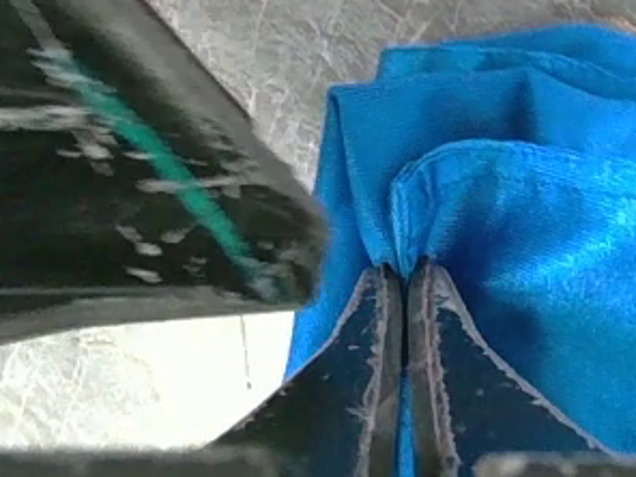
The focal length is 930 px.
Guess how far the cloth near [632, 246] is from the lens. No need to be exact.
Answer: 0.14 meters.
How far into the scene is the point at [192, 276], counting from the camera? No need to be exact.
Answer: 0.11 meters.
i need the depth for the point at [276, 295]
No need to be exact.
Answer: 0.11 meters.
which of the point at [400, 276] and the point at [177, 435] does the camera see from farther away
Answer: The point at [177, 435].
